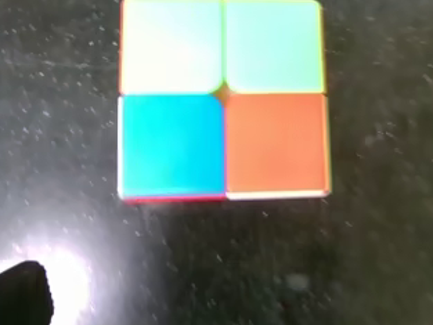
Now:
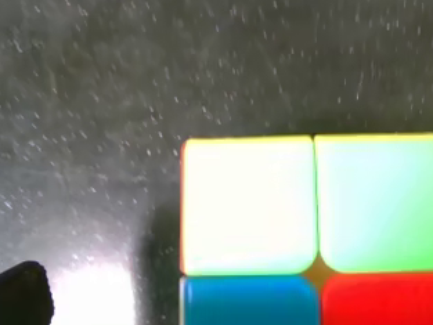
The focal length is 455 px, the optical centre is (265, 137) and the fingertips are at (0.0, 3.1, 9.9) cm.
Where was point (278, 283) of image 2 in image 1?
[193, 100]
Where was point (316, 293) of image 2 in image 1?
[221, 107]
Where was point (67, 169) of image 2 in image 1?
[16, 56]
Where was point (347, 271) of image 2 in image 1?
[245, 92]
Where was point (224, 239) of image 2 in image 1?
[153, 68]
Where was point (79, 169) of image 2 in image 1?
[28, 56]
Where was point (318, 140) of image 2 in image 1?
[226, 0]
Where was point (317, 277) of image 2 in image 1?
[222, 97]
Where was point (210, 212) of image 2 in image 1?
[143, 48]
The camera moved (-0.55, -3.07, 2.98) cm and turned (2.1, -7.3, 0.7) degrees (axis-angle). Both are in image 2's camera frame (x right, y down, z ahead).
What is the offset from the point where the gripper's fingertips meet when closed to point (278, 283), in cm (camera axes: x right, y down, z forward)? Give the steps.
In image 1: (193, 100)
Lens distortion: small
Without the rotation = (193, 100) rotated by (-2.1, 7.3, -0.7) degrees = (251, 118)
Disparity in y = 118 − 283 = -165 px
Pixels from centre = 118 − 137 = -19 px
Depth = (focal length × move down − pixels from centre × move ahead) / disparity = (455 × (-3.07) − (-19) × 2.98) / (-165) = (-1396.85 − (-56.62)) / (-165) = -1340.23 / (-165) = 8.1 cm
Right of the camera = (x − centre x) × depth / focal length = (278 − 265) × 8.1 / 455 = 0.2 cm
Down from the camera = (y − centre y) × depth / focal length = (283 − 137) × 8.1 / 455 = 2.6 cm
From the fingertips = (right, down, depth) − fingertips = (0.2, 2.6, 8.1) − (0.0, 3.1, 9.9) = (0.2, -0.5, -1.8) cm
If I closed now, would that point be between the fingertips? maybe
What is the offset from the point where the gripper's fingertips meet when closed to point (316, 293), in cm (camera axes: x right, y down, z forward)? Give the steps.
In image 1: (221, 107)
Lens distortion: small
Without the rotation = (221, 107) rotated by (-2.1, 7.3, -0.7) degrees = (279, 124)
Disparity in y = 124 − 293 = -169 px
Pixels from centre = 124 − 137 = -13 px
Depth = (focal length × move down − pixels from centre × move ahead) / disparity = (455 × (-3.07) − (-13) × 2.98) / (-169) = (-1396.85 − (-38.74)) / (-169) = -1358.11 / (-169) = 8.0 cm
Right of the camera = (x − centre x) × depth / focal length = (316 − 265) × 8.0 / 455 = 0.9 cm
Down from the camera = (y − centre y) × depth / focal length = (293 − 137) × 8.0 / 455 = 2.7 cm
From the fingertips = (right, down, depth) − fingertips = (0.9, 2.7, 8.0) − (0.0, 3.1, 9.9) = (0.9, -0.4, -1.9) cm
If I closed now, would that point be between the fingertips? maybe
